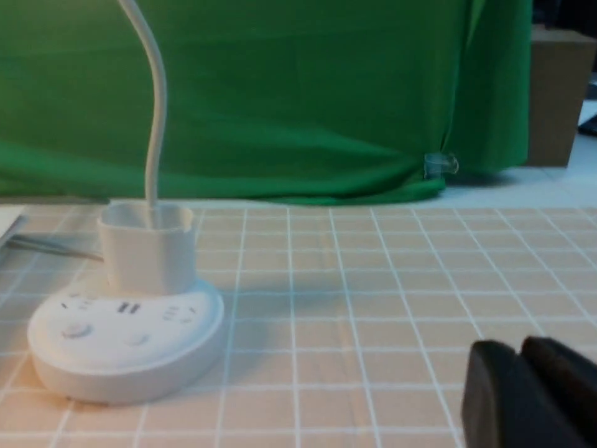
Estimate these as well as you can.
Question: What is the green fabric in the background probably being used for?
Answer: As a backdrop or cover

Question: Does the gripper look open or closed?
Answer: Closed, or nearly closed

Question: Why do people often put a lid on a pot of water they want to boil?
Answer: The lid keeps heat in, so the water boils sooner.

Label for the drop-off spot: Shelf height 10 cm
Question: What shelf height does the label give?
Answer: 10 cm

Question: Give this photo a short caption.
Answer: White lamp base on a tiled surface

Question: Compare the depth of pixel (434, 362) and the cardboard box at (557, 93); which is closer to the camera?
Answer: pixel (434, 362)

Question: Tell me: pixel (510, 174) or pixel (178, 245), which is nearer the camera?
Answer: pixel (178, 245)

